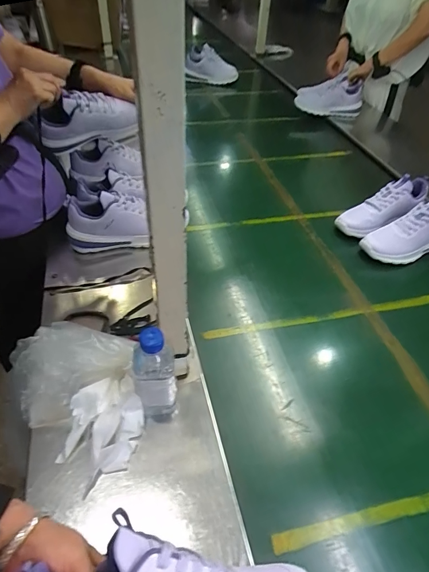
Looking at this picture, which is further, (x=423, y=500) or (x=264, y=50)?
(x=264, y=50)

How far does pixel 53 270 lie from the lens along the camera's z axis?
0.779 m

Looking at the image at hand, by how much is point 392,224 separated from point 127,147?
690mm

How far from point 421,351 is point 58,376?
0.786 m

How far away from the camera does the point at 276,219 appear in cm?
98.6

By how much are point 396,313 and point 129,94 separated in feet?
2.516

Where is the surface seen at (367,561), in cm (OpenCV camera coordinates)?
(19.3, 34.9, 47.1)

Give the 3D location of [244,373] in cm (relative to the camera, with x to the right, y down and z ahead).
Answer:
(5.3, 15.5, 66.0)

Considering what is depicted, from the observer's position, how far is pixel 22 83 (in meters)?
0.622

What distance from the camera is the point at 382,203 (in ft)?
3.022

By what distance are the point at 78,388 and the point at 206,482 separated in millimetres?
231

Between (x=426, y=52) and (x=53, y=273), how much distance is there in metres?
1.537

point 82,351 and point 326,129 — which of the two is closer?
point 82,351

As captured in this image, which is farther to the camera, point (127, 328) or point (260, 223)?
point (260, 223)

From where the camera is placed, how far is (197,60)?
1.594 meters

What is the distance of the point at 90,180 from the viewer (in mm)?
942

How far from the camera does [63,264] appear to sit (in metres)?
0.827

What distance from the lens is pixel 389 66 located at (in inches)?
55.76

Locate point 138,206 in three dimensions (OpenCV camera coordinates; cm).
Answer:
(-16.5, -17.2, 81.0)

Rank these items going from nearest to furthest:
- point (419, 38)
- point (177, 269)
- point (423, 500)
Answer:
1. point (177, 269)
2. point (423, 500)
3. point (419, 38)

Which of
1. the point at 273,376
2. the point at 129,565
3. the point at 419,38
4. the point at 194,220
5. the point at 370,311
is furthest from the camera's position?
the point at 419,38

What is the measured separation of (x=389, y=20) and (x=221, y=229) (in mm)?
1084

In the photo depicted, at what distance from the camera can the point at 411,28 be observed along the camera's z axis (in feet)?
4.363
